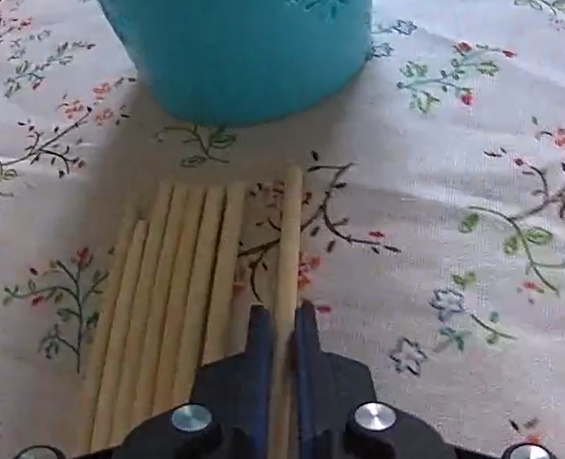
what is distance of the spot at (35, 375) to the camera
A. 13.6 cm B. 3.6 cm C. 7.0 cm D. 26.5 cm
A
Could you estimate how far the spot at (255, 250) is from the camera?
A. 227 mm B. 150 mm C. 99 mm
B
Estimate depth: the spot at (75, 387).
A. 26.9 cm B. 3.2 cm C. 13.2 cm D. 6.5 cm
C
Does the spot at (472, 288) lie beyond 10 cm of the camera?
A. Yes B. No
A
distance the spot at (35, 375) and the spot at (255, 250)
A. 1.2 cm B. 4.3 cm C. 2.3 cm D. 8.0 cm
D
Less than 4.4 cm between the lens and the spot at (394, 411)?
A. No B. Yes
A
